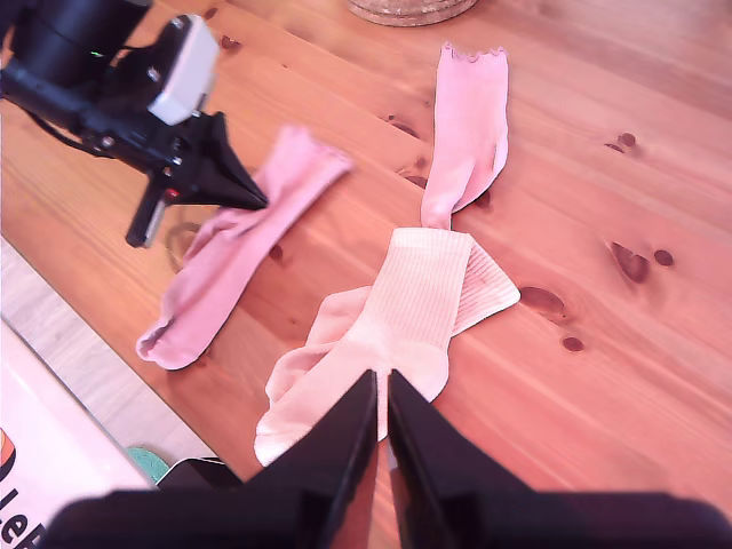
How far are the point at x=707, y=23 and the rose-pink sock at x=235, y=246 from each other? Round it.
Answer: 55 cm
the point at x=235, y=36 further than 100 cm from cam
Answer: no
What's the distance from my viewpoint to the point at x=310, y=232? Round it.
Answer: 45 cm
Work out how far the point at x=118, y=104 is from the camera's viewpoint. Round it.
Answer: 35 cm
Which is further off, the rose-pink sock at x=235, y=246 or the point at x=707, y=23?
Answer: the point at x=707, y=23
Camera distance of the point at x=595, y=150? Round it.
Answer: 47 cm
Tell me which of the point at x=187, y=249 and the point at x=495, y=296 sits nearer to the lens.
Answer: the point at x=495, y=296
